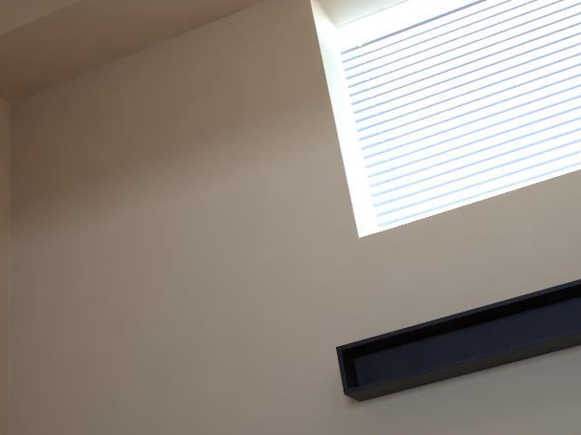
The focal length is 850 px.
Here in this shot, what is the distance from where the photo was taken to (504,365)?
366cm

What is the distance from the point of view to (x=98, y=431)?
4370 millimetres

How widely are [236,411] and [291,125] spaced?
151 centimetres

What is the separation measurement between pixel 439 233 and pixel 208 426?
4.74 feet

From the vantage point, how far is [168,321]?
443 centimetres

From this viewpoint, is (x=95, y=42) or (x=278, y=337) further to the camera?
(x=95, y=42)

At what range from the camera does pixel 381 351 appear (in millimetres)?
3878

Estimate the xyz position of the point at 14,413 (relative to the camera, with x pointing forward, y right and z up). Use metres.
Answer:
(4.62, -1.47, -1.04)

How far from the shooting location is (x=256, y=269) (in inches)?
170

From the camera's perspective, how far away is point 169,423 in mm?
4221

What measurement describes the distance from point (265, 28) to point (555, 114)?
66.7 inches

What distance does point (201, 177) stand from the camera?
15.3 ft

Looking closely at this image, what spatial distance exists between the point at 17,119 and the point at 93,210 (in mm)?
972

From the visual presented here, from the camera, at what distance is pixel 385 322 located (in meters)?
3.95

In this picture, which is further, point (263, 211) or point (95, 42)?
point (95, 42)

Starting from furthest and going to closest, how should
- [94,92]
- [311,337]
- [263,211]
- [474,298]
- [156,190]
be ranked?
[94,92] > [156,190] > [263,211] > [311,337] > [474,298]

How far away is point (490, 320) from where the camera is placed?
12.2ft

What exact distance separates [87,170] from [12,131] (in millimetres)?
713

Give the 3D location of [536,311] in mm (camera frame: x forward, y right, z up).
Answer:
(3657, 1064, -405)

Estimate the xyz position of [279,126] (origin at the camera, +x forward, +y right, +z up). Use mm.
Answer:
(4575, -62, 492)

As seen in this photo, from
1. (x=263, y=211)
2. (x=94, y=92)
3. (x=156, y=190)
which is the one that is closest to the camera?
(x=263, y=211)

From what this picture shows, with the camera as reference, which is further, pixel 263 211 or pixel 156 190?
pixel 156 190

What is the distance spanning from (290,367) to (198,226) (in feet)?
3.17
